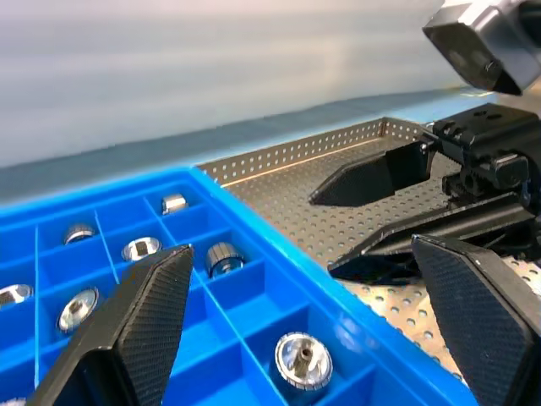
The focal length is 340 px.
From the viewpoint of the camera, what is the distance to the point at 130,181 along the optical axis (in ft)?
1.151

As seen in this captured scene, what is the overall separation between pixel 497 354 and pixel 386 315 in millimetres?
209

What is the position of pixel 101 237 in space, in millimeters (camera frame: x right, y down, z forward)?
(-149, 27, 286)

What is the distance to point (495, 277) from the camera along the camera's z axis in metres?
0.071

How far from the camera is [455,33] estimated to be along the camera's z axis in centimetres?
13.4

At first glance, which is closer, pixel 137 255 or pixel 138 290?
pixel 138 290

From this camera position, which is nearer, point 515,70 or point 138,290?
point 138,290

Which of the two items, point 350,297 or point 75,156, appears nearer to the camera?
point 350,297

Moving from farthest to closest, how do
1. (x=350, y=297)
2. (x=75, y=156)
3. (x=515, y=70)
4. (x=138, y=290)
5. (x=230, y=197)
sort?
(x=75, y=156) → (x=230, y=197) → (x=350, y=297) → (x=515, y=70) → (x=138, y=290)

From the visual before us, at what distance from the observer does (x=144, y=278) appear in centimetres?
7.6

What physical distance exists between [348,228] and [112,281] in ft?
0.812

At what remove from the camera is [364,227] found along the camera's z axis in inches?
14.93

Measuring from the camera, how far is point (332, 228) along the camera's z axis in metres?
0.381

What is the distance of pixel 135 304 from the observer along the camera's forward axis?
69mm

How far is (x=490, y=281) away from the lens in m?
0.070

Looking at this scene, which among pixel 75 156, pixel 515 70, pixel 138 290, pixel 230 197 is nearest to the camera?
pixel 138 290

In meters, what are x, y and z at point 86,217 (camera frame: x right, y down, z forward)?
(-0.181, 0.011, 0.319)

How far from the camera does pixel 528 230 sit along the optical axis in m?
0.131

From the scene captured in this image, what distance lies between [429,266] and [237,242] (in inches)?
8.27

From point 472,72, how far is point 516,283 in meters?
0.114

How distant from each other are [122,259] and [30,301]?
0.079 m

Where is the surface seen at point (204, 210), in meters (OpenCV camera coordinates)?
(-0.070, 0.004, 0.336)

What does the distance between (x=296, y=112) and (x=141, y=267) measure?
0.730 metres
